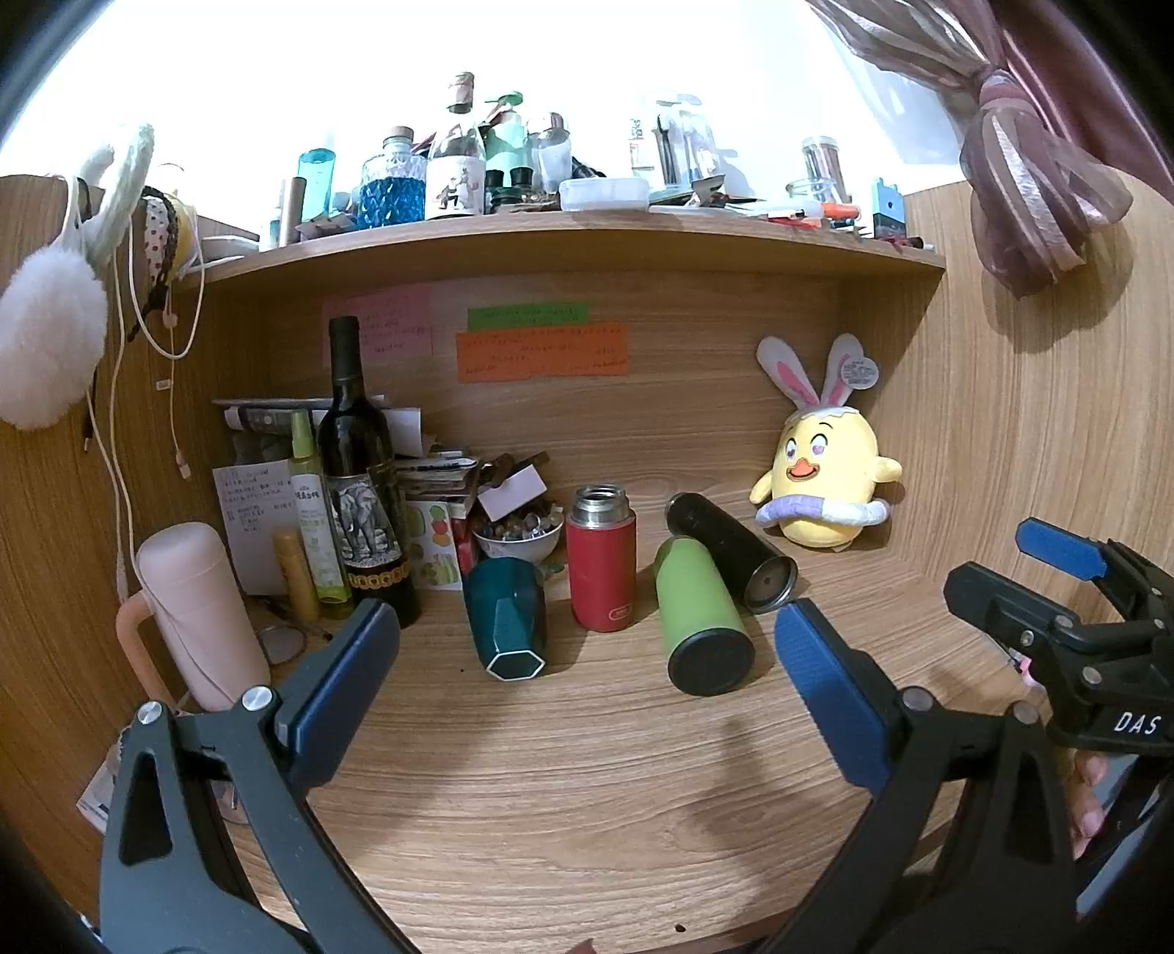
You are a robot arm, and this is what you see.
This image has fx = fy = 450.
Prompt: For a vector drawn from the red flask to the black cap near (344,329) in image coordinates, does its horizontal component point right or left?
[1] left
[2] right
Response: [1] left

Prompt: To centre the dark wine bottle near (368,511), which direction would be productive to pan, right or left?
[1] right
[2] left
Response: [2] left

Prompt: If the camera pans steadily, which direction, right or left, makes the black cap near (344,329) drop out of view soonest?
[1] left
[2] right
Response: [2] right

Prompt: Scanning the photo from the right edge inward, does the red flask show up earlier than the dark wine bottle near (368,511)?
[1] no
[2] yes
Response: [2] yes

